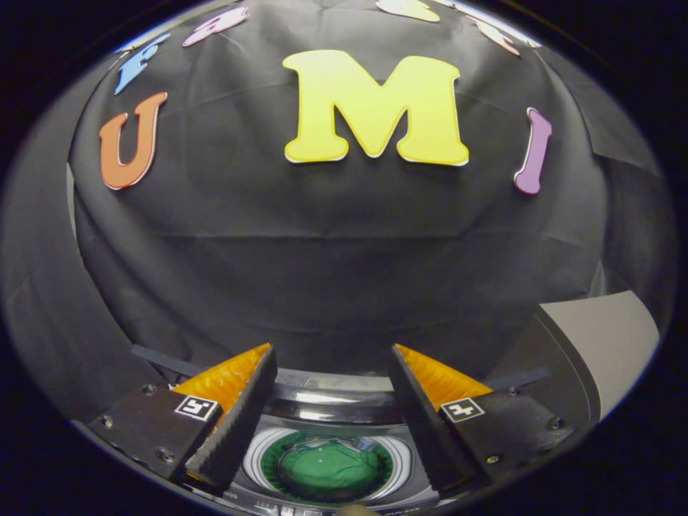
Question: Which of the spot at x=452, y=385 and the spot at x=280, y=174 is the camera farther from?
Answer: Measured from the camera, the farther of the spot at x=452, y=385 and the spot at x=280, y=174 is the spot at x=280, y=174.

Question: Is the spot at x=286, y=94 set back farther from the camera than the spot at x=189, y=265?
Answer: no

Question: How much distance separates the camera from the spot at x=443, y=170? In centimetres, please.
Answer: From where the picture was taken, the spot at x=443, y=170 is about 41.7 centimetres away.

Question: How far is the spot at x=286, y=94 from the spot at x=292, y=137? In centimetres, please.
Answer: The straight-line distance between the spot at x=286, y=94 and the spot at x=292, y=137 is 12.0 centimetres.

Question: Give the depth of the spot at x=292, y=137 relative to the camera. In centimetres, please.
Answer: The range from the camera to the spot at x=292, y=137 is 38.5 centimetres.

